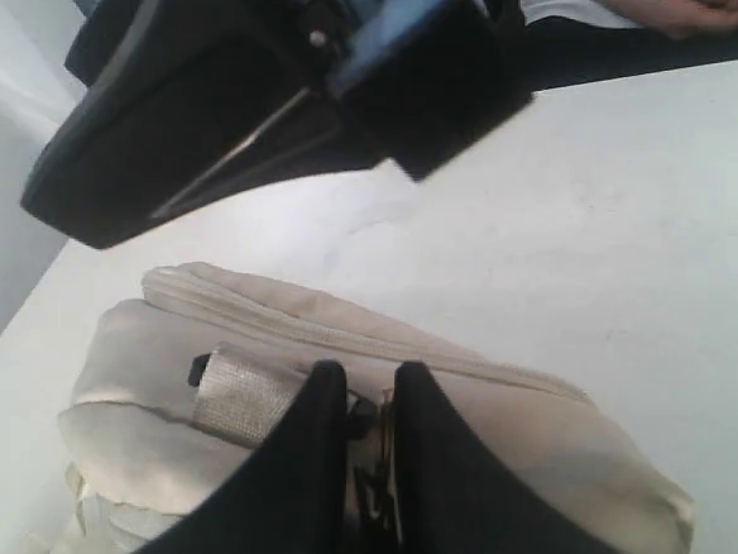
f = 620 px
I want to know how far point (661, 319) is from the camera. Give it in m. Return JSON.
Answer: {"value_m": 0.396}
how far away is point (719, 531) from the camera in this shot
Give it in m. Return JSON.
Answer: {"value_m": 0.314}
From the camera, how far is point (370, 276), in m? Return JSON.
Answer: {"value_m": 0.522}
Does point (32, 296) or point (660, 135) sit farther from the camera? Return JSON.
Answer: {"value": "point (32, 296)"}
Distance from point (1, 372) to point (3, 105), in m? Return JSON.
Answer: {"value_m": 0.348}
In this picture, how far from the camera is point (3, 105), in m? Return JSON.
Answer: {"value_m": 0.777}
